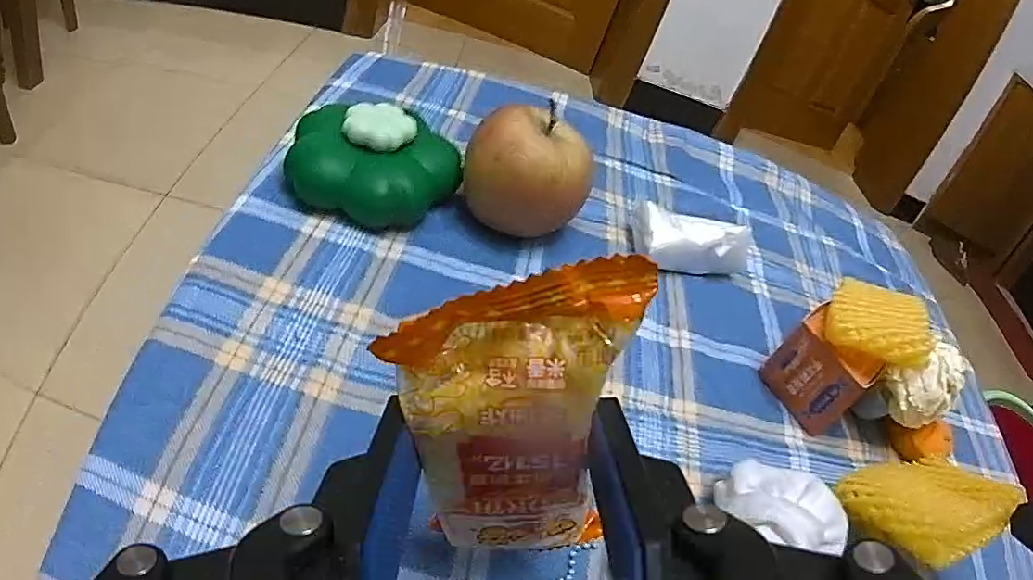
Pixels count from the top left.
Which vertical edge of the picture, right or left, is furthest from the white cloth seen at column 793, row 509? left
Would the apple need a longer hook than the orange snack packet seen at column 504, row 371 to pull it in to the camera? yes
